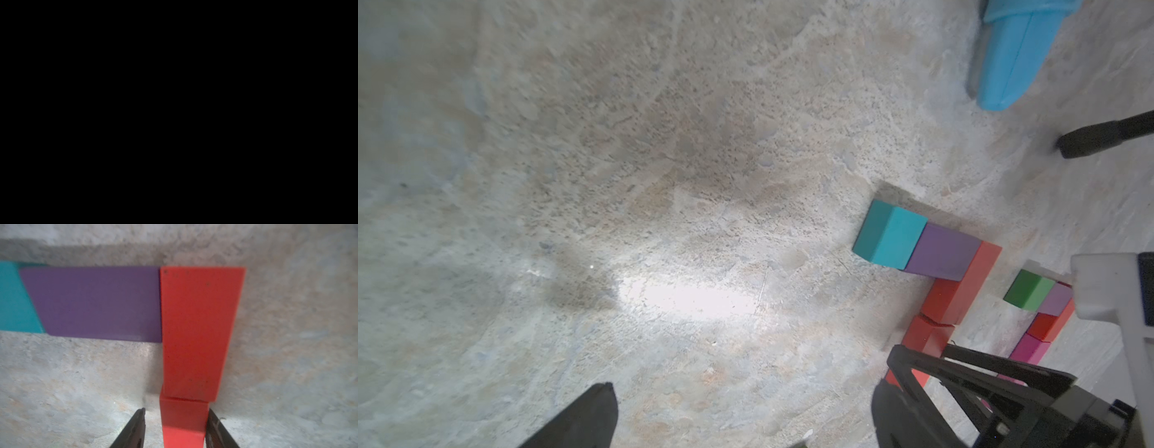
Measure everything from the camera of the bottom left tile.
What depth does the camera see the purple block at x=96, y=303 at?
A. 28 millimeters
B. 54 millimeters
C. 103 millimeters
B
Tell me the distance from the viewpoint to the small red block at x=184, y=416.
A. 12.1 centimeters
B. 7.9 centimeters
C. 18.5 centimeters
B
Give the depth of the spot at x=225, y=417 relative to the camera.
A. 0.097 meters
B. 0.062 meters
A
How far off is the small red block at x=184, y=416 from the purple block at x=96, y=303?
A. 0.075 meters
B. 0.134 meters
A
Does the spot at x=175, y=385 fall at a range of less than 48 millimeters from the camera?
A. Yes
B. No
B
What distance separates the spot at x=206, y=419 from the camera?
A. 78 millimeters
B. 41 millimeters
A
